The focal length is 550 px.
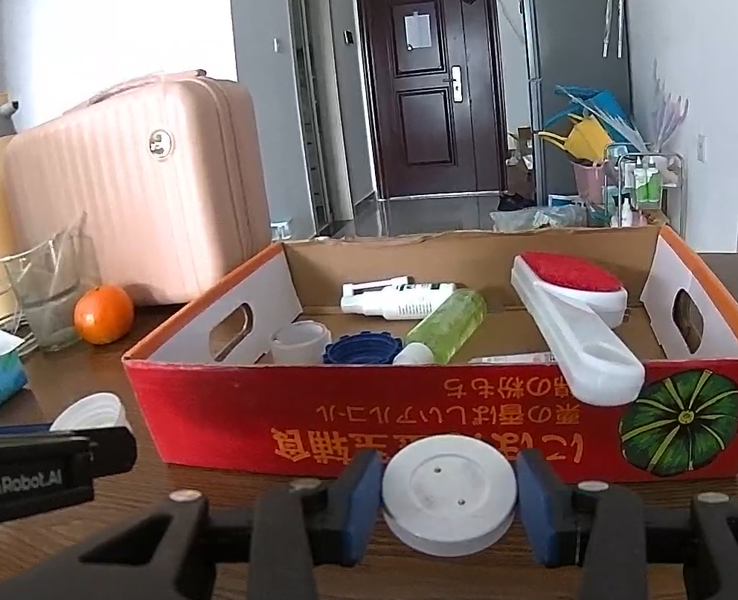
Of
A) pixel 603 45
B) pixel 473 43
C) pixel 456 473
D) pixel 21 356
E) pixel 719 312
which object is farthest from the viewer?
pixel 473 43

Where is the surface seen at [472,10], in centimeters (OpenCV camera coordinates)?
(78.8, -244.2, 413.6)

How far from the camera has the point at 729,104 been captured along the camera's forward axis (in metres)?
1.275

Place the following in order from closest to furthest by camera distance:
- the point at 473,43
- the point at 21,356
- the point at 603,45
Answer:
the point at 21,356 < the point at 603,45 < the point at 473,43

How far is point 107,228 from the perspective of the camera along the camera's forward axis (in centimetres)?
55.0

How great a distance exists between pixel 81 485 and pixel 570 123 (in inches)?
111.02

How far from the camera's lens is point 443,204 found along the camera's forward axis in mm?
4544

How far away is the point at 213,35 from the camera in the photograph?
8.435ft

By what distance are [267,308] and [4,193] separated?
0.454m

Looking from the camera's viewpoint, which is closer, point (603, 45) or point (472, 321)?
point (472, 321)

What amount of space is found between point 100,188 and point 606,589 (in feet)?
1.941

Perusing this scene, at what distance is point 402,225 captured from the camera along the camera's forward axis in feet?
13.418

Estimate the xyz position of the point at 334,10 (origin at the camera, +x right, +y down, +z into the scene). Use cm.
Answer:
(-33.6, -226.8, 393.1)

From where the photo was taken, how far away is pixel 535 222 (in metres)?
2.656

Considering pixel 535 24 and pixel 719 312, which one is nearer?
pixel 719 312

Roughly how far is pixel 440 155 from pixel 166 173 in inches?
173.29

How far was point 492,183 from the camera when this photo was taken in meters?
4.653

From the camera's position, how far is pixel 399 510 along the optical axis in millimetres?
122

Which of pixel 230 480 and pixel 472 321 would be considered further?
pixel 472 321

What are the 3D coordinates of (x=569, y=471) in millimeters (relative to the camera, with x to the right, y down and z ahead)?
(93, 81, 240)

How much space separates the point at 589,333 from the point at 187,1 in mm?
3010

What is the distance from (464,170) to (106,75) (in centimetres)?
303.8

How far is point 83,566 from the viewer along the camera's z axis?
0.063m
